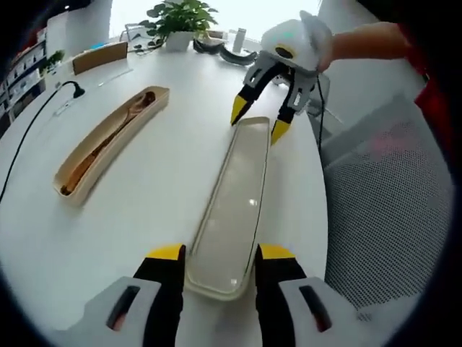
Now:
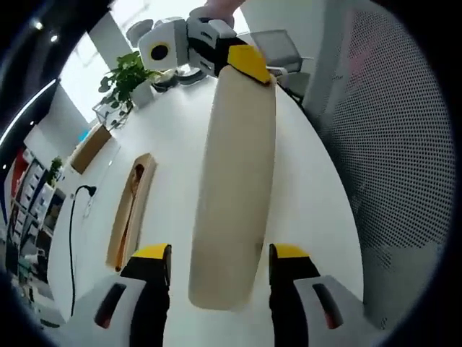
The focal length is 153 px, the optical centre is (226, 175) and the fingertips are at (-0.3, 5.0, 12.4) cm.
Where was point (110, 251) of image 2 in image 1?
[66, 163]
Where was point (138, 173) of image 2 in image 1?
[147, 99]
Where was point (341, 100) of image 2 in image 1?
[353, 163]
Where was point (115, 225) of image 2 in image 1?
[89, 137]
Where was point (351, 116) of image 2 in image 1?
[355, 180]
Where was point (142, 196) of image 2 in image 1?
[138, 124]
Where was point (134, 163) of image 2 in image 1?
[146, 88]
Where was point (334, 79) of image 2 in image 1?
[352, 150]
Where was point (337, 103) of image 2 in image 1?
[348, 163]
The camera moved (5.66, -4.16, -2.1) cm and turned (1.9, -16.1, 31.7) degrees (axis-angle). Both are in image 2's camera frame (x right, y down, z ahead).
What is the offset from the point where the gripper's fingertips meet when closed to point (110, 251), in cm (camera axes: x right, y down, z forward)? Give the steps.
Same point in image 1: (66, 163)
Lens distortion: large, but it mostly cancels out here
Corrected for the turn = (66, 163) rotated by (-1.9, 16.1, -31.7) degrees = (149, 229)
Disparity in x = 149 - 110 = 39 px
Pixels from centre = 149 - 226 = -77 px
Depth = (focal length · move right - pixels from centre · move ahead) / disparity = (153 · 5.66 - (-77) · (-2.1)) / 39 = (865.98 - 161.7) / 39 = 704.28 / 39 = 18.1 cm
Right of the camera ≈ -20.0 cm
Down from the camera ≈ 13.0 cm
Offset = (right, down, depth) - fingertips = (-20.0, 13.0, 18.1) - (-0.3, 5.0, 12.4) = (-19.7, 8.0, 5.7) cm
Between the fingers? no
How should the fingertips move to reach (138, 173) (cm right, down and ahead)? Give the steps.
Same point in image 1: (147, 99)
Lens distortion: too large to triangulate
Depth by eye ≈ 26.2 cm
Right of the camera ≈ -17.0 cm
Down from the camera ≈ -0.4 cm
Offset = (right, down, depth) - fingertips = (-17.0, -0.4, 26.2) - (-0.3, 5.0, 12.4) = (-16.7, -5.4, 13.8) cm
Between the fingers? no
